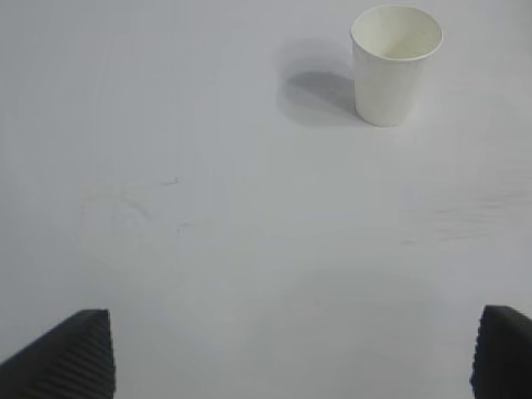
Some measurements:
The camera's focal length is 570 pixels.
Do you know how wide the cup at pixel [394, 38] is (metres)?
Just about 0.06 m.
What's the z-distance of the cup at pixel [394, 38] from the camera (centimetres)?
Roughly 49 cm.
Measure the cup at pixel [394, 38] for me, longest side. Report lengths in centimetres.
10 cm, roughly.
